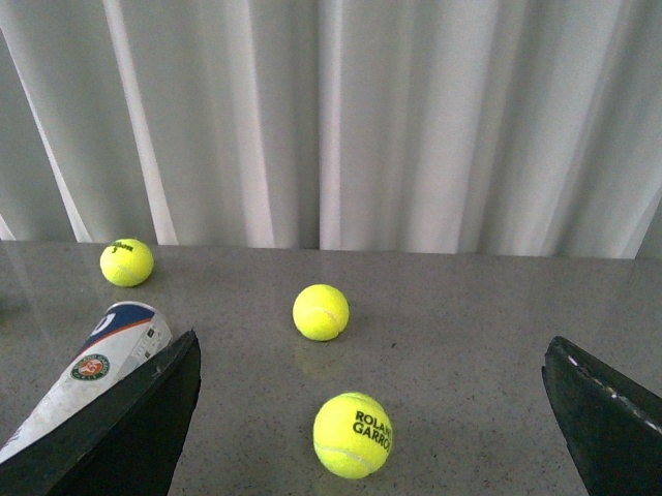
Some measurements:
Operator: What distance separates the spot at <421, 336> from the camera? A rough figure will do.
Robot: around 52 cm
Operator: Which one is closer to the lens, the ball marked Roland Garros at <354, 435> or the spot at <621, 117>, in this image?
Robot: the ball marked Roland Garros at <354, 435>
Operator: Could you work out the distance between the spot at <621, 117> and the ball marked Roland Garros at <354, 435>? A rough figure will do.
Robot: around 61 cm
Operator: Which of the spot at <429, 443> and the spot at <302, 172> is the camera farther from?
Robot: the spot at <302, 172>
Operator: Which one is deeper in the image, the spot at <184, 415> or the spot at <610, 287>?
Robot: the spot at <610, 287>
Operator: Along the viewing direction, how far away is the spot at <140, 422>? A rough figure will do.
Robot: around 7 cm
